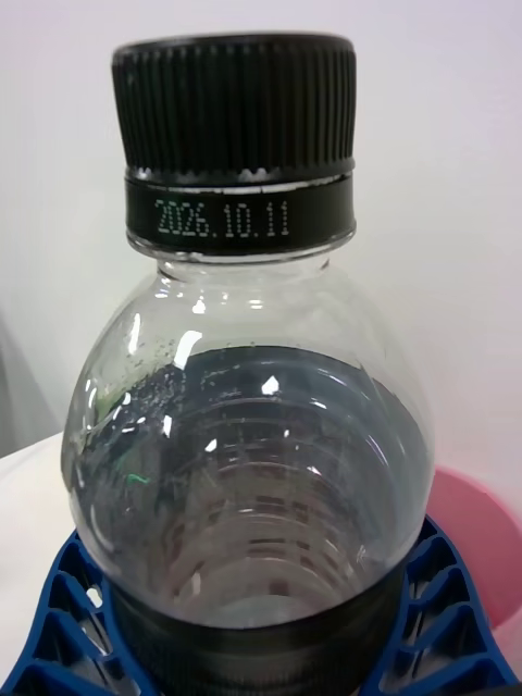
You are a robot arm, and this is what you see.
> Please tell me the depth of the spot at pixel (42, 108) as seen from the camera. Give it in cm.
64.5 cm.
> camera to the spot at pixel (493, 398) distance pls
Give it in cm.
30.2 cm or so.
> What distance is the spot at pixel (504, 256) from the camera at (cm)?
26.9 cm.
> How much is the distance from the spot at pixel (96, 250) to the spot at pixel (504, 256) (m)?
roughly 0.568 m
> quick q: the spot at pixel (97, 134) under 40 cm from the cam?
nope
